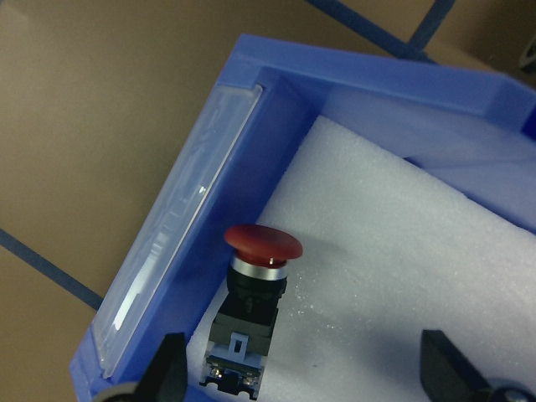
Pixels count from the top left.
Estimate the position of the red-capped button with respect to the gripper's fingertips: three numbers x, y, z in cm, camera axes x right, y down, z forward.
(-1.6, -3.8, 1.3)
